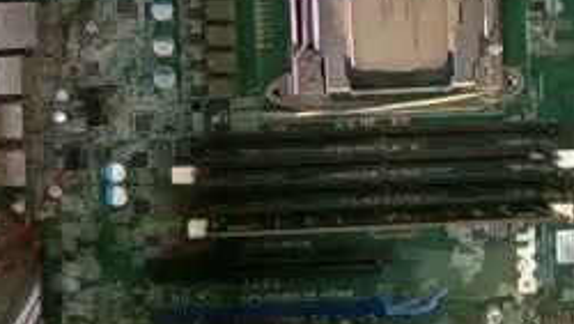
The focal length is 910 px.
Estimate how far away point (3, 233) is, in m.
0.342
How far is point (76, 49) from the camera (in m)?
0.359
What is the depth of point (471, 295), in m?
0.359
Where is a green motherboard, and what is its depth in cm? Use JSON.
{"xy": [563, 292], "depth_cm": 35.8}
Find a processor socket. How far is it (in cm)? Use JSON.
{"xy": [393, 1], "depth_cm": 35.2}
